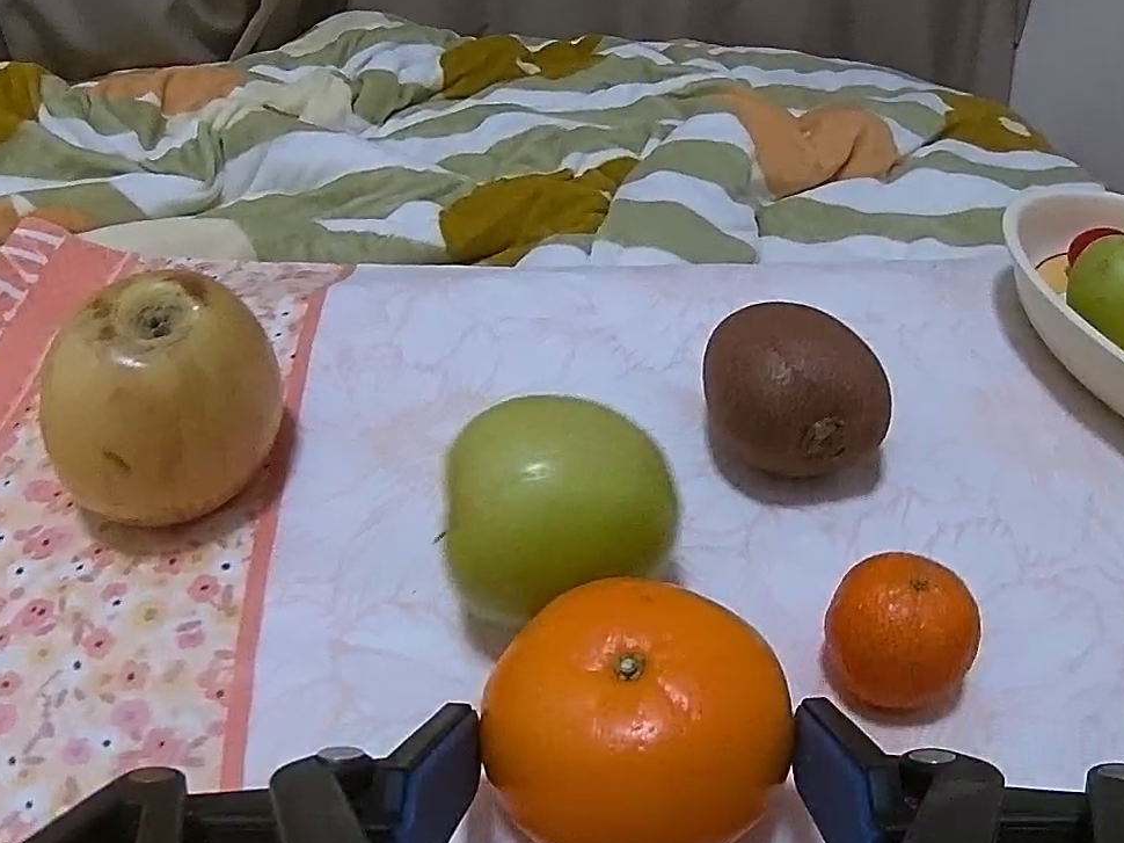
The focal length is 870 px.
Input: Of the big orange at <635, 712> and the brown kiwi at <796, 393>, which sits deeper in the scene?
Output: The brown kiwi
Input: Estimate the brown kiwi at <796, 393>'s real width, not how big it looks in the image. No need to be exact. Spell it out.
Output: Five centimetres
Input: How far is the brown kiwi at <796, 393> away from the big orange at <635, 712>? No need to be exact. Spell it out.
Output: Twelve centimetres
